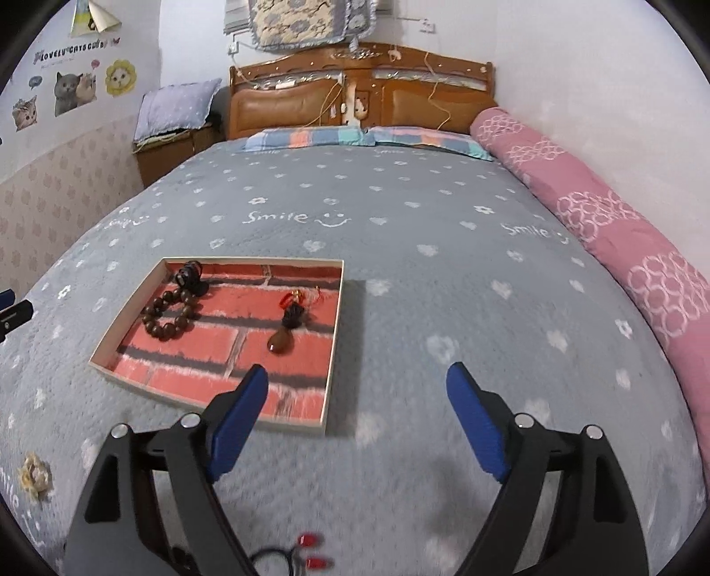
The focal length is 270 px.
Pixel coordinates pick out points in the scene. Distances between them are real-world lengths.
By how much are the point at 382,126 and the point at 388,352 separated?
5.202 ft

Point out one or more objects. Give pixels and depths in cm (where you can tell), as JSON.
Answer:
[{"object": "dark wooden bead bracelet", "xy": [171, 316]}, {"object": "brown stone", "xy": [284, 333], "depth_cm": 31.7}, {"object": "cream flower hairpiece", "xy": [35, 476]}, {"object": "shallow tray", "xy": [330, 336]}, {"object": "pink rolled quilt", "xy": [621, 247]}]

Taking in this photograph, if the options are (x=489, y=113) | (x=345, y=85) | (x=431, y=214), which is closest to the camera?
(x=431, y=214)

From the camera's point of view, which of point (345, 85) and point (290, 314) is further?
point (345, 85)

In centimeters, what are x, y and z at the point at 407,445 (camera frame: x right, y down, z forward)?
(4.8, 14.6, 22.6)

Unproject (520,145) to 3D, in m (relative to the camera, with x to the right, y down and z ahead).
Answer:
(0.747, -0.663, 0.951)

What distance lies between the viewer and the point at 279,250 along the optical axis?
47.4cm

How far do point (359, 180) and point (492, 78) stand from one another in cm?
150.2

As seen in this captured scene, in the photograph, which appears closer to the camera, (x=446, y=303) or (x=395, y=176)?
(x=446, y=303)

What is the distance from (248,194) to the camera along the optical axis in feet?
2.327

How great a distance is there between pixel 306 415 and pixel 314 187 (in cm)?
64.7

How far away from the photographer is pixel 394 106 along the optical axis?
1.393 metres

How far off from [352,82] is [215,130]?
3.248 ft

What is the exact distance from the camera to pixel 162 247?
1.640 feet

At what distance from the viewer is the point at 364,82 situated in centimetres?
135.1

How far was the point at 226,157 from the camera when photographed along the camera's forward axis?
1.110m

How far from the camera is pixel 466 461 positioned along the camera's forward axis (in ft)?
0.680

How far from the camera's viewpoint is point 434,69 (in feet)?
4.204
